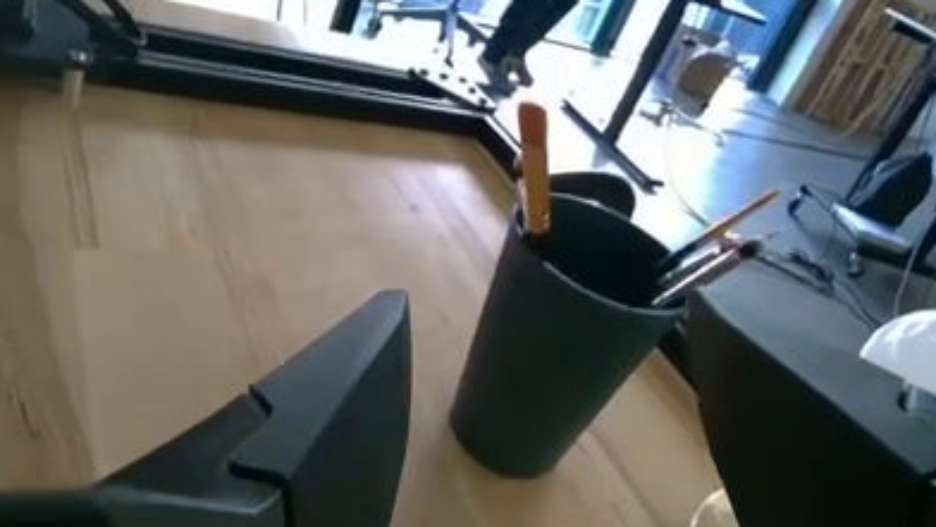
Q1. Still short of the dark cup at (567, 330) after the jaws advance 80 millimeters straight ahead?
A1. yes

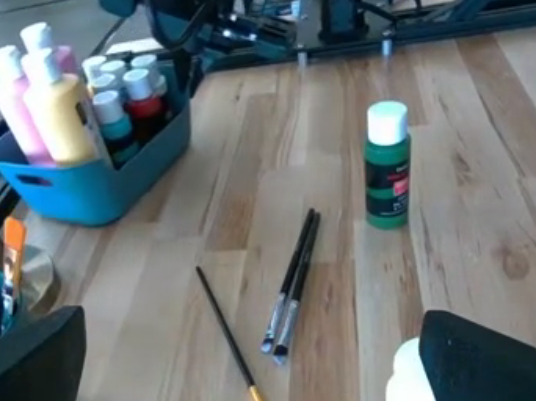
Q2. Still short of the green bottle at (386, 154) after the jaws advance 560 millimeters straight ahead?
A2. no

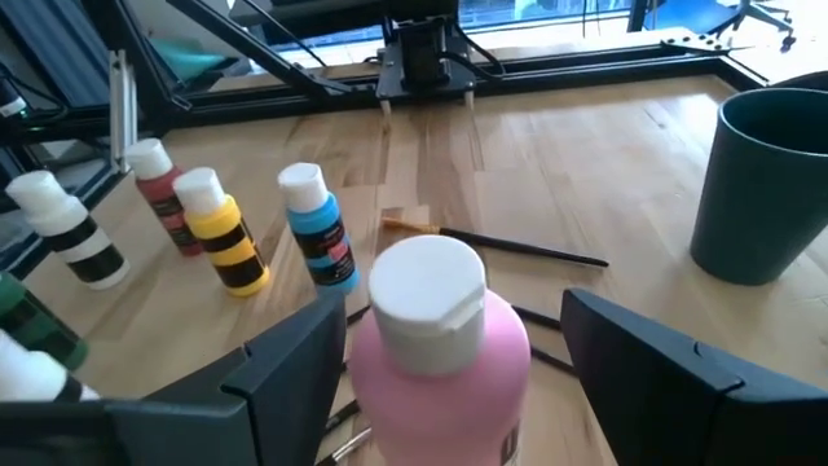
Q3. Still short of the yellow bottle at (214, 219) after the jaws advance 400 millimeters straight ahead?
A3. no

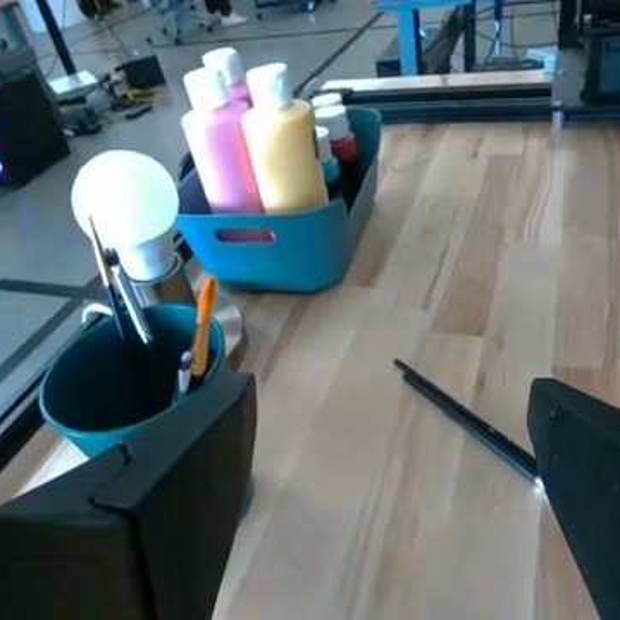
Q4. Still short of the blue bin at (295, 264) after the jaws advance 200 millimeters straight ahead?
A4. yes

